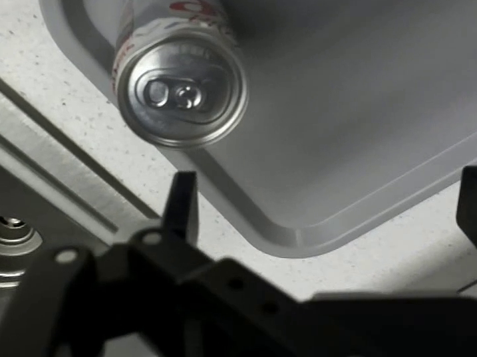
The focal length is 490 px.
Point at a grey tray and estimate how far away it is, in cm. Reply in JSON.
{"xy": [444, 16], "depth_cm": 31.3}
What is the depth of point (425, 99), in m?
0.346
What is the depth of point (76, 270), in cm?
10.1
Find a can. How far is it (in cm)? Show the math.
Pixel: (177, 71)
Endpoints: (113, 69), (237, 43)
Size in the image = √((237 − 113)² + (69 − 43)²) = 127 px
Physical size ≈ 5.0 cm
Depth = focal length × physical size ÷ size in the image = 490 × 5.0 ÷ 127 = 19.3 cm
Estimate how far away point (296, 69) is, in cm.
31.6
